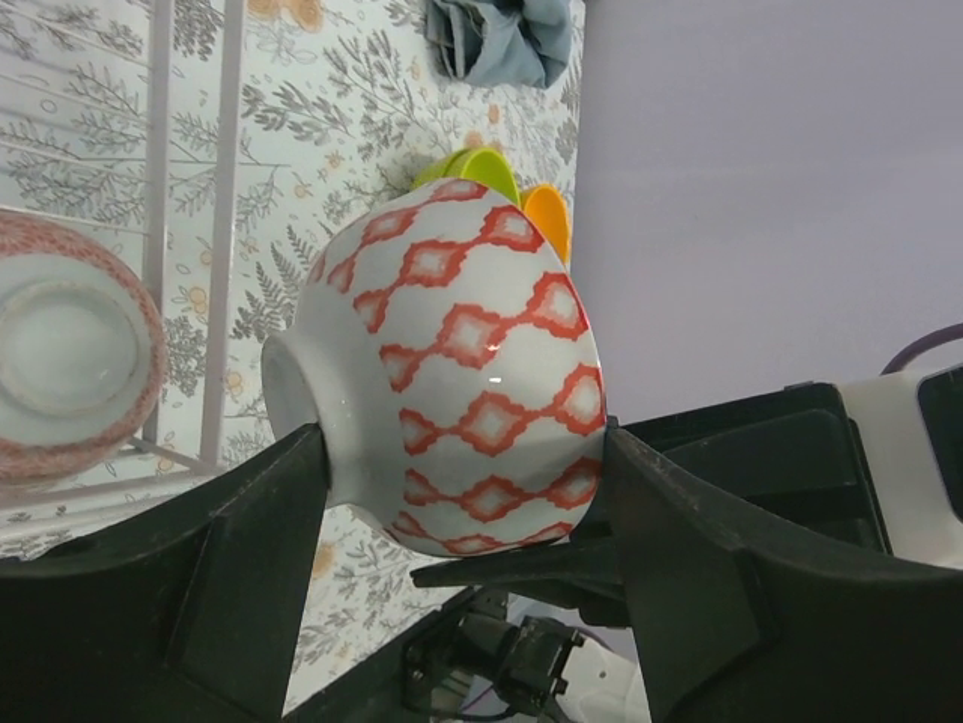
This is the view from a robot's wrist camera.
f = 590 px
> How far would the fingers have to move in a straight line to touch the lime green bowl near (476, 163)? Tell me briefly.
39.3 cm in a straight line.
